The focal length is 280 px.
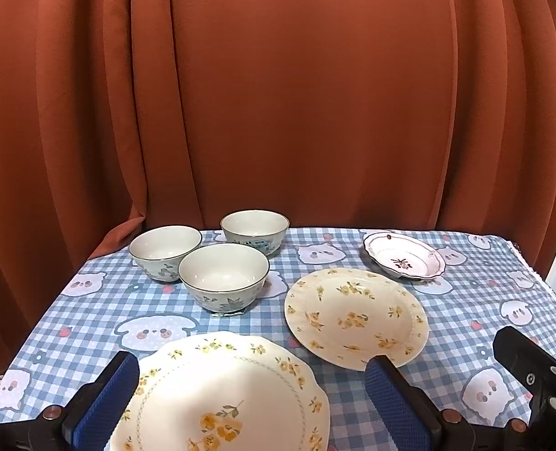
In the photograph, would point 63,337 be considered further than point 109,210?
No

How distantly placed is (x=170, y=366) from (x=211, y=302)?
0.318 ft

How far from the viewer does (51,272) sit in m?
0.55

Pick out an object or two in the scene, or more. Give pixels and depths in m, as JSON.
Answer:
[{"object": "scalloped plate", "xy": [221, 425], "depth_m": 0.218}]

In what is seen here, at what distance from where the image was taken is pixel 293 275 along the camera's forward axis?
48.6 cm

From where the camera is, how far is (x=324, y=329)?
351mm

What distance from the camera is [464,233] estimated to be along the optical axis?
0.70 meters

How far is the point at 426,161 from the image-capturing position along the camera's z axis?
592mm

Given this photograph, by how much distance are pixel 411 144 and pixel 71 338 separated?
29.85 inches

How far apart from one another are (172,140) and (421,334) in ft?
1.79

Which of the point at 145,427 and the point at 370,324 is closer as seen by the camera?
the point at 145,427

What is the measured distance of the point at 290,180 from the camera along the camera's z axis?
60.9cm

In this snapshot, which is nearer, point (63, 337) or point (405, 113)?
point (63, 337)

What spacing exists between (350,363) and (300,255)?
29.5cm

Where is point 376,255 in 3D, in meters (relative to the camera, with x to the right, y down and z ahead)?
(0.200, 0.056, 0.544)

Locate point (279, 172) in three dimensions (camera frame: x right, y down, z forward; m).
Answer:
(0.005, -0.116, 0.597)

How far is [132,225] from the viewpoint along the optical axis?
544 millimetres

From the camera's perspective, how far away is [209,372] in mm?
273
